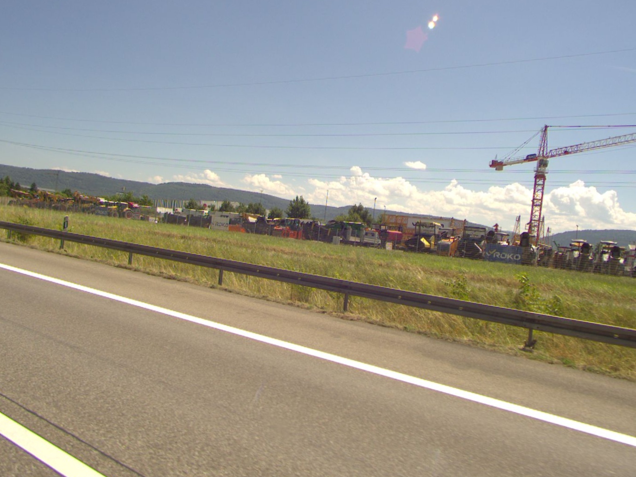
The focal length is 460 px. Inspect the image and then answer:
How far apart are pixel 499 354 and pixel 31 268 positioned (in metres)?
11.0

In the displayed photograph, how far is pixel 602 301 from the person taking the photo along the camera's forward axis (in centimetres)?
1233

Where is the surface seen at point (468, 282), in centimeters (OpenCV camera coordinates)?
(451, 128, 1366)

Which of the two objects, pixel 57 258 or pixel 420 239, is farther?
pixel 420 239

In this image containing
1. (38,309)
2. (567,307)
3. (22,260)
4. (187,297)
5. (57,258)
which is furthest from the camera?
(57,258)

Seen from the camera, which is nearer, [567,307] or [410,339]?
[410,339]

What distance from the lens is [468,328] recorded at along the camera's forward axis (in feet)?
35.8

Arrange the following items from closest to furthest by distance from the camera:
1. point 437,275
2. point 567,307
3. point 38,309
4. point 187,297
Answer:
point 38,309
point 187,297
point 567,307
point 437,275

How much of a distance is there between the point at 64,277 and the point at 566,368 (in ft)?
34.7

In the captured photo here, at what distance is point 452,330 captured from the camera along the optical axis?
1119 cm

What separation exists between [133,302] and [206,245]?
1031 cm

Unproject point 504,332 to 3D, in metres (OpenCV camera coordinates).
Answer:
(4.62, 2.23, 11.28)

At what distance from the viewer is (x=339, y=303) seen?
12.7 m

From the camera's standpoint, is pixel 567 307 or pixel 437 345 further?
pixel 567 307

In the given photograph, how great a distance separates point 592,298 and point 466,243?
35.9m

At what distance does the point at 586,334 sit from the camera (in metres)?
8.06

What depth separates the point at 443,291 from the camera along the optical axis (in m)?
13.4

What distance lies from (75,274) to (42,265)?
168cm

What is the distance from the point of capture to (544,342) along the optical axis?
409 inches

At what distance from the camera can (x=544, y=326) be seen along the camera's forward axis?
8.41 metres

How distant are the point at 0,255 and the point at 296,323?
10096 millimetres

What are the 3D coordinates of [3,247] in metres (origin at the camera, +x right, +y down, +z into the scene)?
(-11.03, 0.30, 16.03)

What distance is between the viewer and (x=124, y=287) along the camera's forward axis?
10221 millimetres
